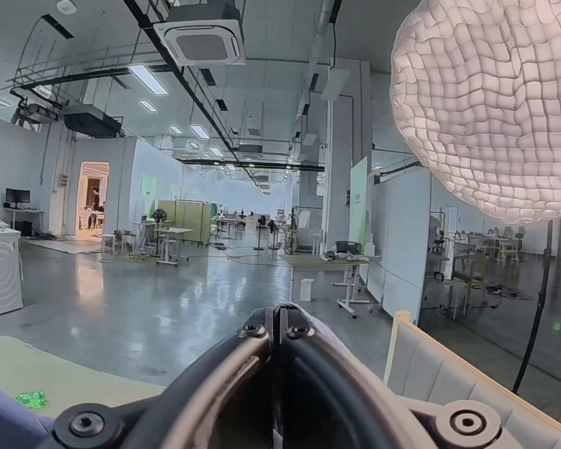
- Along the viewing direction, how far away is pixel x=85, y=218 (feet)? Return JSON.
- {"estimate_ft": 20.8}
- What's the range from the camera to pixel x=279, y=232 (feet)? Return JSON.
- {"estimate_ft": 24.8}
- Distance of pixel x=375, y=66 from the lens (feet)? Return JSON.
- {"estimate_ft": 19.6}
